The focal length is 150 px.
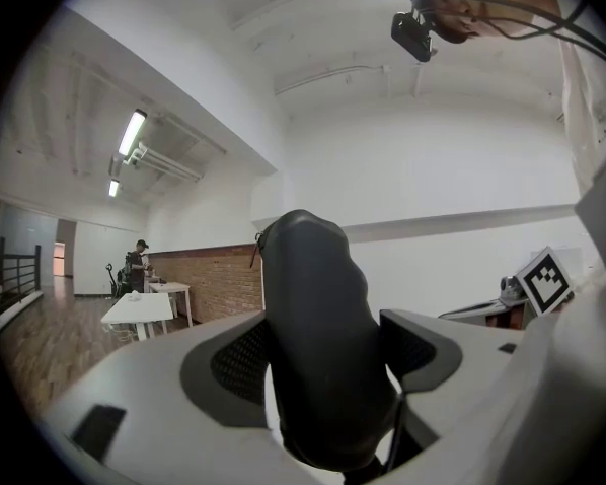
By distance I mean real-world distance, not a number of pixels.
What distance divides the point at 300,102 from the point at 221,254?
2.395 m

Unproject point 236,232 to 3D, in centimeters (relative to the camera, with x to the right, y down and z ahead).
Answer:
(-91.1, -13.0, 202.3)

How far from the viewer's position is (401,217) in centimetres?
119.7

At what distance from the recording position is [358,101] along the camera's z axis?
142.7cm

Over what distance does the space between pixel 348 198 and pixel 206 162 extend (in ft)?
9.605

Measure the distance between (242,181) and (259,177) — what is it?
2.054 feet

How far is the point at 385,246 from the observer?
1.362 meters

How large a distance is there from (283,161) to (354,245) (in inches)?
48.29

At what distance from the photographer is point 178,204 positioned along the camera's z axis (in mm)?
2854

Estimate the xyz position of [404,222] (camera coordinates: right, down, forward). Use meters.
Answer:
(0.944, -0.183, 1.241)

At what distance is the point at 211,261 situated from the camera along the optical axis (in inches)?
90.54

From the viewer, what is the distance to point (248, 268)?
6.482ft

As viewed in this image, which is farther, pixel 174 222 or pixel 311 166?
pixel 174 222

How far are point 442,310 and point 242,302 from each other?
2320 millimetres

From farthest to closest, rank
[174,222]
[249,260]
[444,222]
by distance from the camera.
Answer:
[174,222] > [249,260] > [444,222]

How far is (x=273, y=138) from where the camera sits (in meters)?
1.442

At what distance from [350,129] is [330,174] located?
618 mm

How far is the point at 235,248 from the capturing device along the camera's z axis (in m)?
2.119

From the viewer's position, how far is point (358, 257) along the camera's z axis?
1456mm

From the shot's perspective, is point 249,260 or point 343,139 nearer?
point 343,139

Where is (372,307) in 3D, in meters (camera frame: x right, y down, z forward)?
(0.667, 0.643, 1.336)

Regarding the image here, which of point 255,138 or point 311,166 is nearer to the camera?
point 255,138

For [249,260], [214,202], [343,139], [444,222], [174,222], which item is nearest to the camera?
[444,222]
